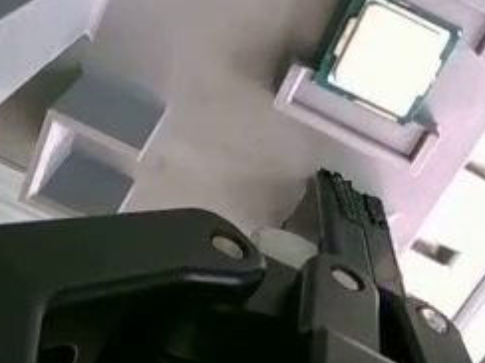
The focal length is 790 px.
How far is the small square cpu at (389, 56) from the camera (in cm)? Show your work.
Real size ≈ 3.7 cm
Opposite edges: (335, 29), (434, 79)
Size in pixels = sqrt((434 - 335)^2 + (79 - 29)^2) = 111 px
Depth = focal length * real size / size in pixels = 790 * 3.7 / 111 = 26.3 cm
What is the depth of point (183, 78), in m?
0.284
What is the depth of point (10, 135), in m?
0.303
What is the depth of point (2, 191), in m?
0.321
